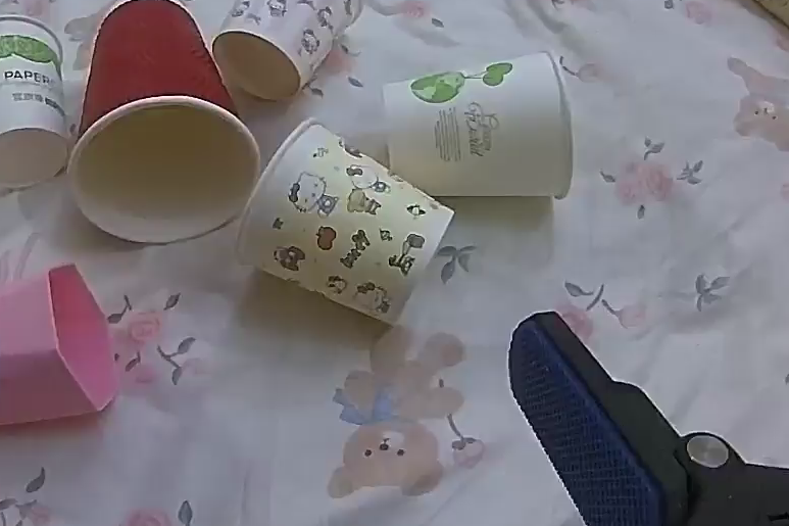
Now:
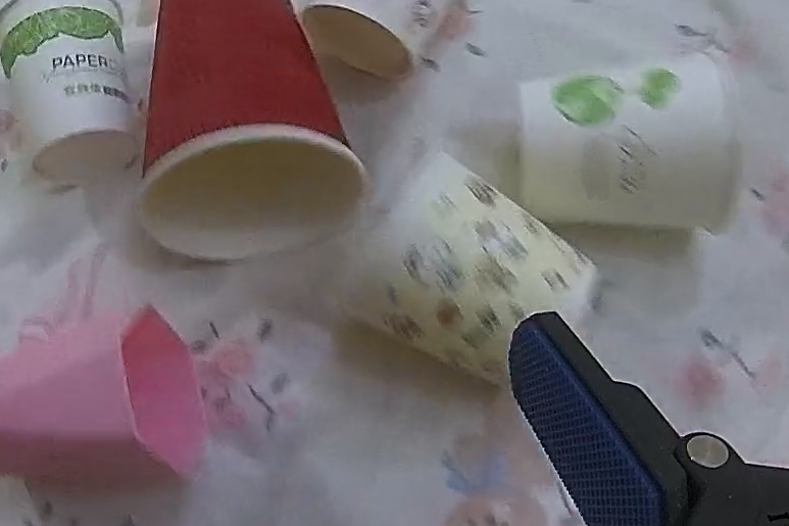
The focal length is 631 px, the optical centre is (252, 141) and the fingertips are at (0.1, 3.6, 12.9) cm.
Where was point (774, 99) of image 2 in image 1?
[619, 103]
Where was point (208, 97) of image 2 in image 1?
[131, 86]
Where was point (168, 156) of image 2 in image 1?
[95, 125]
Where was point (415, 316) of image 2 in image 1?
[299, 243]
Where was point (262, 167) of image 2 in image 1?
[176, 155]
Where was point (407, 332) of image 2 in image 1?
[294, 262]
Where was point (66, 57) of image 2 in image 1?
[16, 72]
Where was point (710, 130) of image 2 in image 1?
[545, 100]
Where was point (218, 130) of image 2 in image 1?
[138, 99]
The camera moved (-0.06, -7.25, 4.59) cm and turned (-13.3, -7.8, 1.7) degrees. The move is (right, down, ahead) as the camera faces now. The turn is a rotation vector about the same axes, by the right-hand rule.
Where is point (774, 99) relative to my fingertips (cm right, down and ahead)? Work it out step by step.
In image 1: (619, 103)
Lens distortion: large, but it has little effect on this depth
Without the rotation = (619, 103) rotated by (13.3, 7.8, -1.7) degrees = (763, -75)
Disparity in y = -75 - 99 = -174 px
Pixels from centre = -75 - 141 = -216 px
Depth = (focal length * move down - pixels from centre * move ahead) / disparity = (631 * (-7.25) - (-216) * 4.59) / (-174) = (-4574.75 - (-991.44)) / (-174) = -3583.31 / (-174) = 20.6 cm
Right of the camera ≈ 23.0 cm
Down from the camera ≈ -1.9 cm
Offset = (right, down, depth) - fingertips = (23.0, -1.9, 20.6) - (0.1, 3.6, 12.9) = (22.9, -5.5, 7.7) cm
Between the fingers? no
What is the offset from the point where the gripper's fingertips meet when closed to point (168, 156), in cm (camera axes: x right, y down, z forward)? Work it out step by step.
In image 1: (95, 125)
Lens distortion: small
Without the rotation = (95, 125) rotated by (13.3, 7.8, -1.7) degrees = (178, -20)
Disparity in y = -20 - 156 = -176 px
Pixels from centre = -20 - 141 = -161 px
Depth = (focal length * move down - pixels from centre * move ahead) / disparity = (631 * (-7.25) - (-161) * 4.59) / (-176) = (-4574.75 - (-738.99)) / (-176) = -3835.76 / (-176) = 21.8 cm
Right of the camera = (x - centre x) * depth / focal length = (168 - 252) * 21.8 / 631 = -2.9 cm
Down from the camera = (y - centre y) * depth / focal length = (156 - 141) * 21.8 / 631 = 0.5 cm
Offset = (right, down, depth) - fingertips = (-2.9, 0.5, 21.8) - (0.1, 3.6, 12.9) = (-3.0, -3.1, 8.9) cm
Between the fingers? no
